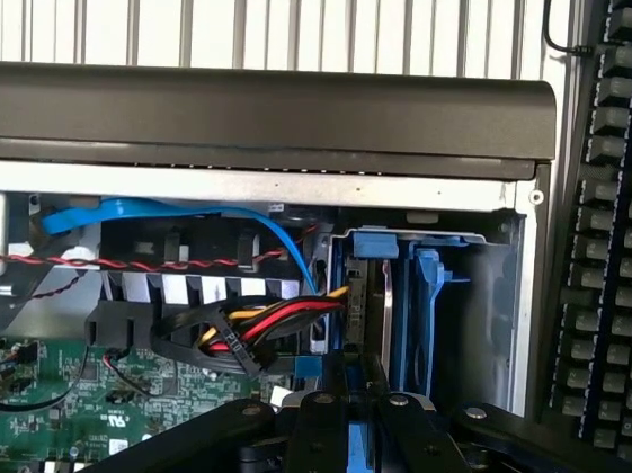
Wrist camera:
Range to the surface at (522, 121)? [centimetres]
~15.2 cm

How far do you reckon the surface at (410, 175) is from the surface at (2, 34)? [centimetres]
~34.8 cm

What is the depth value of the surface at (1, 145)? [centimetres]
~15.9 cm

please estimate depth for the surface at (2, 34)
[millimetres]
~334 mm

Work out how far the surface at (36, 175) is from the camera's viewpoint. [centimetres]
~15.9 cm

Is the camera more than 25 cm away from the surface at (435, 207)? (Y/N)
N

